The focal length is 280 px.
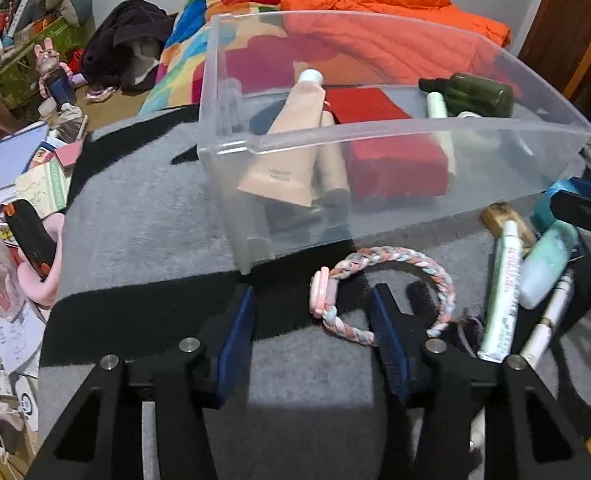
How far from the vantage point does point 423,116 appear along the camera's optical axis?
0.672 feet

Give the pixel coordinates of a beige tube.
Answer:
(283, 172)

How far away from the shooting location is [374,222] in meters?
0.135

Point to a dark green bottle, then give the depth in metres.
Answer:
(474,90), 0.167 metres

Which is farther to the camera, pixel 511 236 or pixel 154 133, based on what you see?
pixel 154 133

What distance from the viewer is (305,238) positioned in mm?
130

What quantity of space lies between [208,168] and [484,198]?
0.156 m

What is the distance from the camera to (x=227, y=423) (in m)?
0.097

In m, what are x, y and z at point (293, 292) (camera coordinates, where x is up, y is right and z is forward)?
(-0.024, -0.001, 0.130)

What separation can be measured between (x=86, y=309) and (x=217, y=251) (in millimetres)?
80

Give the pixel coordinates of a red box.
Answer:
(387, 143)

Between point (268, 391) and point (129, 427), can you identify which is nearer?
point (129, 427)

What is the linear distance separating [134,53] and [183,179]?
0.783m

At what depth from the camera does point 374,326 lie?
0.354 ft

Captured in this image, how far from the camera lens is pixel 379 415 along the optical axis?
9.9 cm

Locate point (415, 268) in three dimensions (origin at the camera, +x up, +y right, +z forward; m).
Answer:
(-0.015, 0.061, 0.136)

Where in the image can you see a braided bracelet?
(387, 258)

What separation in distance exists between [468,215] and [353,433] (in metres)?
0.139

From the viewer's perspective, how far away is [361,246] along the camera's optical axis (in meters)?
0.143

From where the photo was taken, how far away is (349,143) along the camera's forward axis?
3.17 inches

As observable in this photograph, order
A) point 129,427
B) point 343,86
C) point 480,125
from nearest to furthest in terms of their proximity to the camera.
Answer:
point 129,427, point 480,125, point 343,86
